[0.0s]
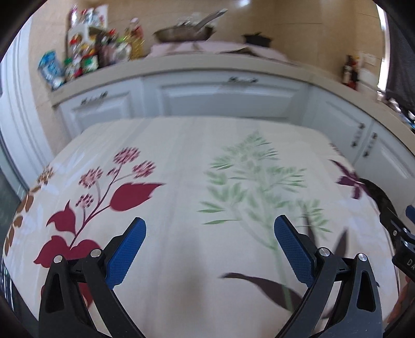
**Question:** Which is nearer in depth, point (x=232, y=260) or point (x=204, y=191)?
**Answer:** Point (x=232, y=260).

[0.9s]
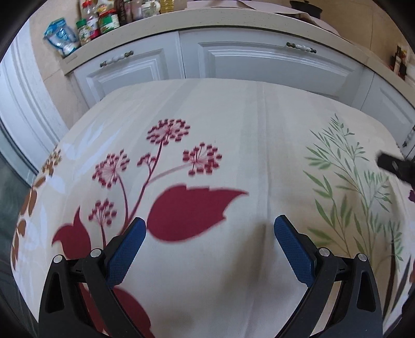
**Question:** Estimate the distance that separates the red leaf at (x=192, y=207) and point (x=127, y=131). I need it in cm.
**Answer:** 15.4 centimeters.

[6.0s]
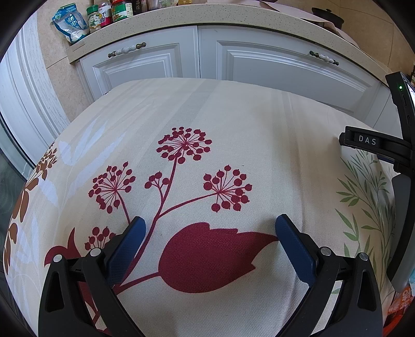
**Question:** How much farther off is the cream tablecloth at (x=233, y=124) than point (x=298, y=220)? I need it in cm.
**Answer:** 7.0 centimeters.

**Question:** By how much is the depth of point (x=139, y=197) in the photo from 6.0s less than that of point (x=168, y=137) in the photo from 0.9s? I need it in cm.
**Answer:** 6.0 centimeters.

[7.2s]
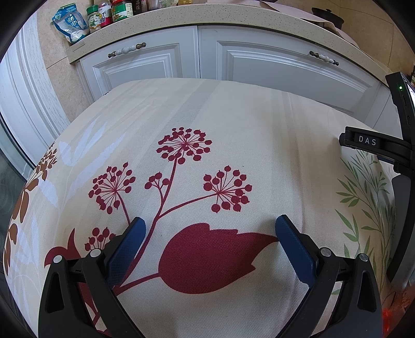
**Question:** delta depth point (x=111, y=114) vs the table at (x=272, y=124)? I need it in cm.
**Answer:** 3.4 centimeters.

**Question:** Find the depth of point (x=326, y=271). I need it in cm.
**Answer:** 4.8 centimeters.

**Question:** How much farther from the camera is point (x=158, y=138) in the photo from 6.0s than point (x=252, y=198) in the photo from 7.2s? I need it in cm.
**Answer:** 4.5 centimeters.

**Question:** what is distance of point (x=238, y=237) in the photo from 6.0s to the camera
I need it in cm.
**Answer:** 10.3 centimeters.

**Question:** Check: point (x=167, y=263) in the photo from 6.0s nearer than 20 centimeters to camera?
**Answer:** Yes.

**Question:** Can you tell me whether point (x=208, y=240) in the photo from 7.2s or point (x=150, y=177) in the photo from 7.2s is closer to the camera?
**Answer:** Point (x=208, y=240) in the photo from 7.2s.

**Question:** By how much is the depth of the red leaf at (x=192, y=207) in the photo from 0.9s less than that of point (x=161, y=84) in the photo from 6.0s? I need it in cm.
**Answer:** 13.6 centimeters.

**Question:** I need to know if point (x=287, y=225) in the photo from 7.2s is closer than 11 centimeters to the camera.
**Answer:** Yes.

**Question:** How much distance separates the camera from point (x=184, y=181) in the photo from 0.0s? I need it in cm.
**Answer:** 22.7 centimeters.

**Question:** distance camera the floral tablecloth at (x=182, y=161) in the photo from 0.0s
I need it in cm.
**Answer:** 26.3 centimeters.

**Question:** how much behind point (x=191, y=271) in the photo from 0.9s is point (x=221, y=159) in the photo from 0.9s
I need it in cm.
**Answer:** 5.8 centimeters.

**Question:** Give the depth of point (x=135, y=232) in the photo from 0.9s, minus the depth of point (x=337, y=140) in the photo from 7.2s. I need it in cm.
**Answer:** -7.2 centimeters.

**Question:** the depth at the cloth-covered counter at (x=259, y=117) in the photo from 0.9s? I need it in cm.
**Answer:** 19.6 centimeters.

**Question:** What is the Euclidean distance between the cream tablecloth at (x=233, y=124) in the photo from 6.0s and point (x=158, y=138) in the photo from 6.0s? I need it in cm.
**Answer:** 8.7 centimeters.

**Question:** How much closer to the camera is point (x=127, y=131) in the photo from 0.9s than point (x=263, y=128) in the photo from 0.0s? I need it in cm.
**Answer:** 16.8 centimeters.

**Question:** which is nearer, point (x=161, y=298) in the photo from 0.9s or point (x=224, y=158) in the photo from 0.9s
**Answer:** Point (x=161, y=298) in the photo from 0.9s.

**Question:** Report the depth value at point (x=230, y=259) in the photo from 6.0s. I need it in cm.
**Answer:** 9.4 centimeters.

